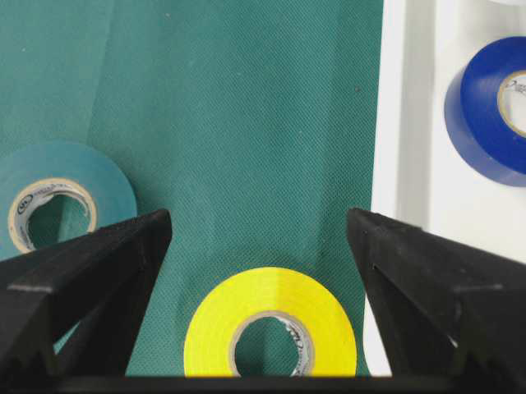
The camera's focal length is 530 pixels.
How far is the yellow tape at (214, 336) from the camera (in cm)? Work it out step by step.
True span ≈ 6.8 cm
Opposite edges: (190, 322), (349, 321)
Apparent span = sqrt((349 - 190)^2 + (322 - 321)^2) = 159 px
Depth = focal length * true span / apparent span = 530 * 6.8 / 159 = 22.7 cm
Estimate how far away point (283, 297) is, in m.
0.230
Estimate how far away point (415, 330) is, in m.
0.122
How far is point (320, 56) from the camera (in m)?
0.278
